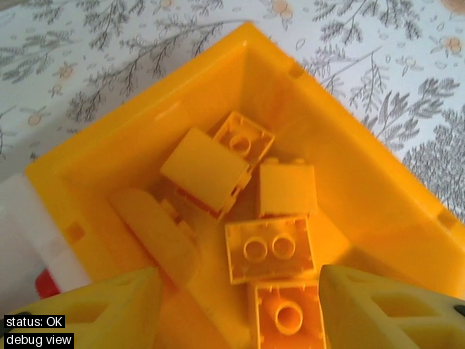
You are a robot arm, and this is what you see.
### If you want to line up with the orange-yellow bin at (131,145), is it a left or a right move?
left

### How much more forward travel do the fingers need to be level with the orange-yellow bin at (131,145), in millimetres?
54 mm

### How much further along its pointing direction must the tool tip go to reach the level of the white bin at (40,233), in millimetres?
17 mm

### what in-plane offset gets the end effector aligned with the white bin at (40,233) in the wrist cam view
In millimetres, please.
left 77 mm; up 5 mm

